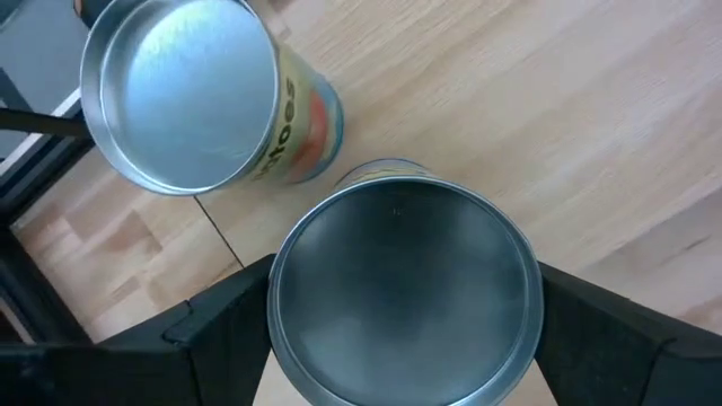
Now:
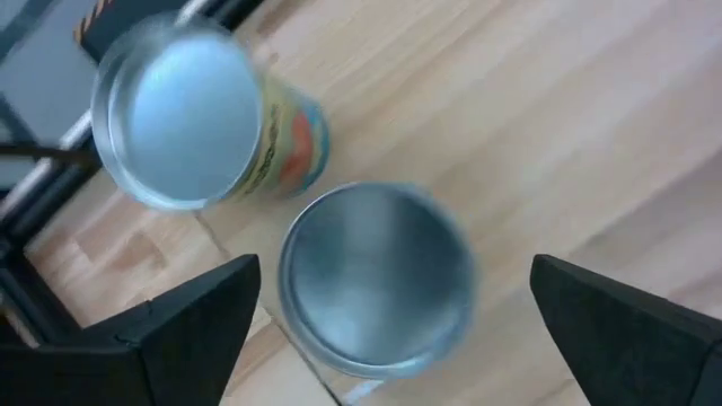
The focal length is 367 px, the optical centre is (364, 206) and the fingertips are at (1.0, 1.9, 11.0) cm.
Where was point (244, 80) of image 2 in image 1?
[260, 47]
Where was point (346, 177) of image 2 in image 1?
[360, 166]
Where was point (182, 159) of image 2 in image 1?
[183, 137]
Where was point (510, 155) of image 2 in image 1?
[535, 155]
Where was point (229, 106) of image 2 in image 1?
[241, 77]
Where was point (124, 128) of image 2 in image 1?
[118, 97]
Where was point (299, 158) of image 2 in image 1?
[314, 142]
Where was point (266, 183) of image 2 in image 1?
[277, 168]
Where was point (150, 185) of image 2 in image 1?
[146, 166]
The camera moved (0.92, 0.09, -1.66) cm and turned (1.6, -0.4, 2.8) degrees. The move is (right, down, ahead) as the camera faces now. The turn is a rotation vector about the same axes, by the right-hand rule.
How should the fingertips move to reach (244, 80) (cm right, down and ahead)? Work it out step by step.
Match in image 1: (260, 47)
Lens distortion: small
With the camera's turn undone = (260, 47) rotated by (-1.6, 0.4, -2.8) degrees = (257, 64)
Disparity in y = 64 - 80 = -16 px
Pixels from centre = 64 - 206 = -142 px
Depth = (focal length * move down - pixels from centre * move ahead) / disparity = (367 * 0.09 - (-142) * (-1.66)) / (-16) = (33.03 - 235.72) / (-16) = -202.69 / (-16) = 12.7 cm
Right of the camera = (x - centre x) * depth / focal length = (244 - 364) * 12.7 / 367 = -4.2 cm
Down from the camera = (y - centre y) * depth / focal length = (80 - 206) * 12.7 / 367 = -4.4 cm
Offset = (right, down, depth) - fingertips = (-4.2, -4.4, 12.7) - (1.0, 1.9, 11.0) = (-5.2, -6.3, 1.7) cm
Would closing now pinch that exact spot? no
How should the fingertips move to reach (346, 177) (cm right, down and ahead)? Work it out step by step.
Match in image 1: (360, 166)
Lens distortion: small
With the camera's turn undone = (360, 166) rotated by (-1.6, 0.4, -2.8) degrees = (361, 177)
Disparity in x = 361 - 346 = 15 px
Pixels from centre = 361 - 364 = -3 px
Depth = (focal length * move right - pixels from centre * move ahead) / disparity = (367 * 0.92 - (-3) * (-1.66)) / 15 = (337.64 - 4.98) / 15 = 332.66 / 15 = 22.2 cm
Right of the camera = (x - centre x) * depth / focal length = (346 - 364) * 22.2 / 367 = -1.1 cm
Down from the camera = (y - centre y) * depth / focal length = (177 - 206) * 22.2 / 367 = -1.8 cm
Offset = (right, down, depth) - fingertips = (-1.1, -1.8, 22.2) - (1.0, 1.9, 11.0) = (-2.1, -3.7, 11.2) cm
Would closing now pinch that exact spot? no
